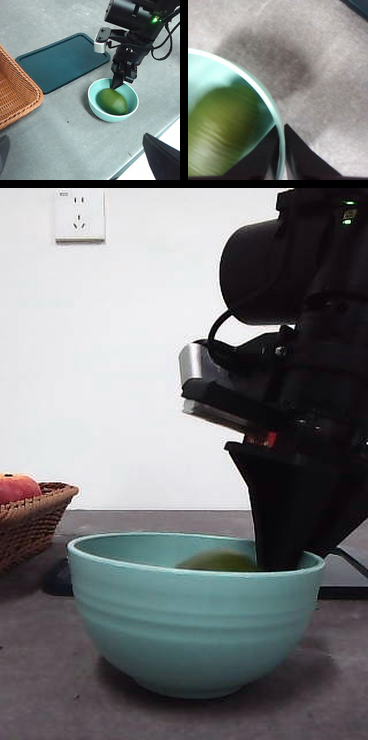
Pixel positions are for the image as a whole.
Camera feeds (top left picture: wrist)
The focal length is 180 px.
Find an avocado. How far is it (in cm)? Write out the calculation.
Location: (112, 101)
Edges: (97, 94), (126, 110)
Span in pixels = sqrt((126 - 97)**2 + (110 - 94)**2) = 33 px
Physical span ~ 7.9 cm
Depth = focal length * physical span / span in pixels = 180 * 7.9 / 33 = 43.1 cm
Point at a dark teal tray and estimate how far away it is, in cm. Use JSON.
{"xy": [62, 59], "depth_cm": 56.1}
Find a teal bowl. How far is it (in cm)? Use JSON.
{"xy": [130, 114], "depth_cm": 39.9}
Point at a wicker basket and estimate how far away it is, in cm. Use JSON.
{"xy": [22, 100], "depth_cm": 45.1}
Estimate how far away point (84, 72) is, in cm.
53.5
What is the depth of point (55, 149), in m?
0.40
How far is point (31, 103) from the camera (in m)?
0.39
